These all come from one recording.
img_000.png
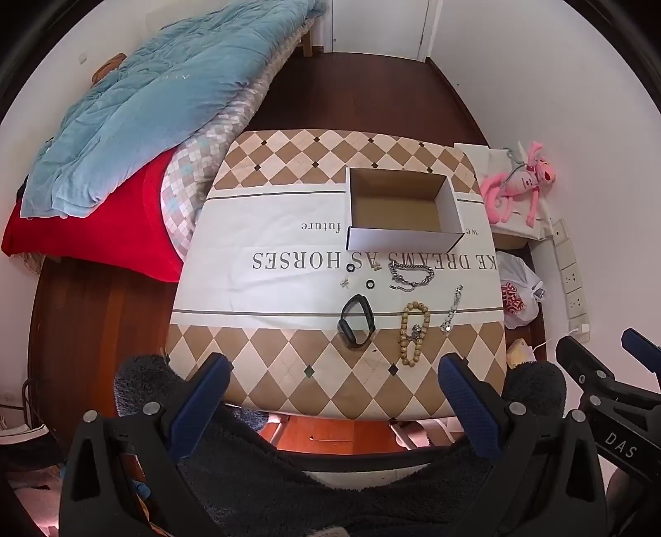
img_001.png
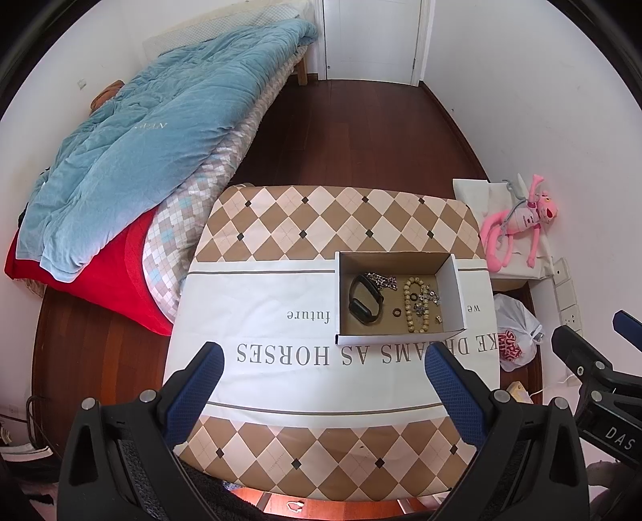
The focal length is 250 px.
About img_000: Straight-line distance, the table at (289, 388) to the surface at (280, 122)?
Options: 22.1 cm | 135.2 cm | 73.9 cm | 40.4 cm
135.2 cm

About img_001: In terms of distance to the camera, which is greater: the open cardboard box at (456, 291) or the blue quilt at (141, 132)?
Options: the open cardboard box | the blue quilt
the blue quilt

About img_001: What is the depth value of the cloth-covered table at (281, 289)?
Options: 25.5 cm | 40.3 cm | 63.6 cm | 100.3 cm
40.3 cm

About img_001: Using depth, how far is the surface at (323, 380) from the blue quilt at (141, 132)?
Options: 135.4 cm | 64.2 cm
64.2 cm

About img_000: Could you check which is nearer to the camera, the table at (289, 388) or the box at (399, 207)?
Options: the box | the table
the table

